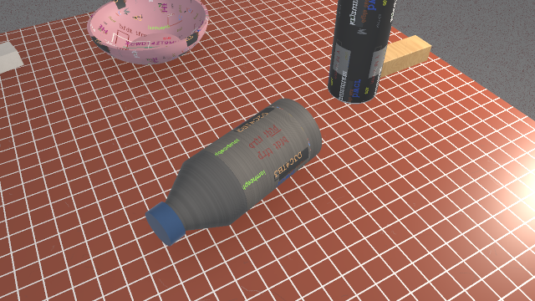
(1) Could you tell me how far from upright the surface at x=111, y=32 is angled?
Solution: 45°
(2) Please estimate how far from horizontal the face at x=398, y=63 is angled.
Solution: 90°
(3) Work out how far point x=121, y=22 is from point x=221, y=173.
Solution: 320 mm
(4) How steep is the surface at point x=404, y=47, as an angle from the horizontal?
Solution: 0°
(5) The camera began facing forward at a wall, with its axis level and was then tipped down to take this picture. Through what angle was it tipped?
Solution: 45°
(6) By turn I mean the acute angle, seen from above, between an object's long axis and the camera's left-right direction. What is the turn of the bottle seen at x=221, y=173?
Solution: 46°
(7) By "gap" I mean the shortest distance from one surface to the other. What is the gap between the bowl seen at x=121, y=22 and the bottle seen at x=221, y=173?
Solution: 139 mm
